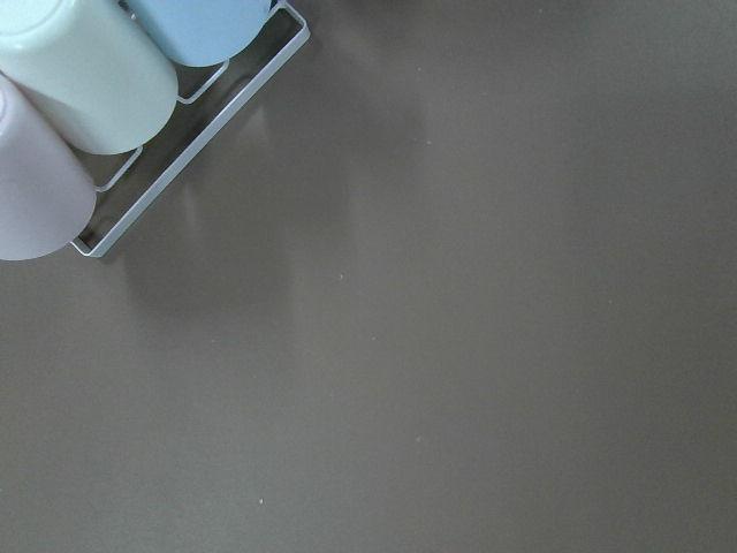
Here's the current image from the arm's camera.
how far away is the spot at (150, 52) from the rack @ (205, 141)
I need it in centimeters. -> 10.2 centimeters
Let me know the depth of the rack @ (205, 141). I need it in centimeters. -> 38.6 centimeters
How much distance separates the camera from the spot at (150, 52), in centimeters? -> 28.6 centimeters
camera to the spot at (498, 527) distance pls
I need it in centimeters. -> 35.9 centimeters
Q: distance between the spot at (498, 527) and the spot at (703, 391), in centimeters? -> 16.2 centimeters
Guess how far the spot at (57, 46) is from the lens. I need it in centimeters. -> 24.6 centimeters
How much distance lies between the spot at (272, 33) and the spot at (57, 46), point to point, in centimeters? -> 16.9 centimeters
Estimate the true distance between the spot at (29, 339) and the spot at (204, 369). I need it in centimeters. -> 13.6 centimeters
